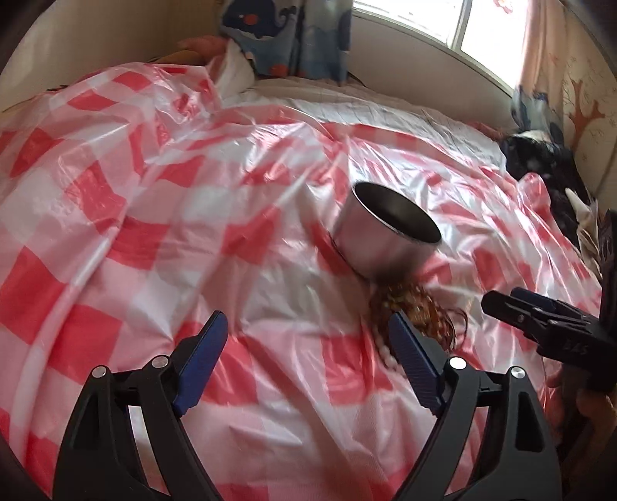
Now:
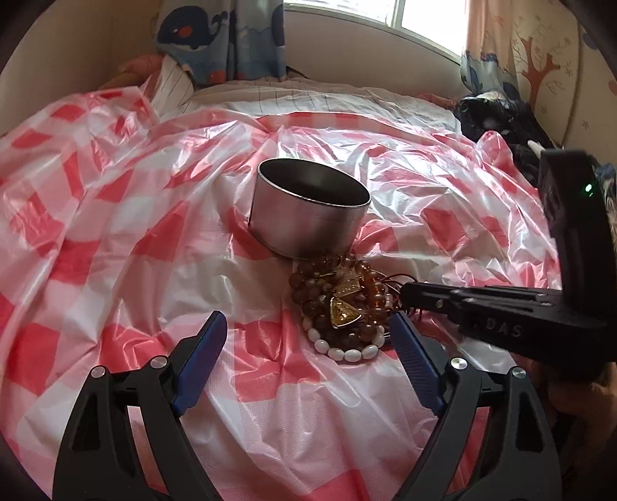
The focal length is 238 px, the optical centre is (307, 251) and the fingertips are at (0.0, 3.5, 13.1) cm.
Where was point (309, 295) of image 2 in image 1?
[384, 317]
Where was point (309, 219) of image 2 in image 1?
[391, 247]
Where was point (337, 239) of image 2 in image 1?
[411, 268]
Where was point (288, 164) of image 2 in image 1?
[374, 190]
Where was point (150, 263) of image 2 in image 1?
[238, 264]
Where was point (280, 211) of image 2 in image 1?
[368, 235]
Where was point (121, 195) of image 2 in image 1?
[191, 181]
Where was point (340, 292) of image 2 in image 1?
[413, 318]
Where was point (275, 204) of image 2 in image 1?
[364, 227]
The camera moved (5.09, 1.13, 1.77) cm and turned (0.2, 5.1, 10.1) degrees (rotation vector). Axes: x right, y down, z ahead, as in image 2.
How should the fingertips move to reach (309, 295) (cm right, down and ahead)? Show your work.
Same point in image 1: (384, 317)
Lens distortion: too large to triangulate
Estimated depth ≈ 15.6 cm
Right of the camera = (x - centre x) * depth / focal length = (309 - 307) * 15.6 / 238 = 0.1 cm
Down from the camera = (y - centre y) * depth / focal length = (295 - 251) * 15.6 / 238 = 2.9 cm
From the fingertips = (right, down, depth) - fingertips = (0.1, 2.9, 15.6) - (0.0, 3.5, 13.1) = (0.1, -0.6, 2.5) cm
Between the fingers? no
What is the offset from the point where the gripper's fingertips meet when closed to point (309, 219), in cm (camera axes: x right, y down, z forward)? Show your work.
Same point in image 1: (391, 247)
Lens distortion: too large to triangulate
Estimated depth ≈ 16.0 cm
Right of the camera = (x - centre x) * depth / focal length = (309 - 307) * 16.0 / 238 = 0.1 cm
Down from the camera = (y - centre y) * depth / focal length = (219 - 251) * 16.0 / 238 = -2.2 cm
From the fingertips = (right, down, depth) - fingertips = (0.1, -2.2, 16.0) - (0.0, 3.5, 13.1) = (0.1, -5.7, 2.9) cm
Between the fingers? no
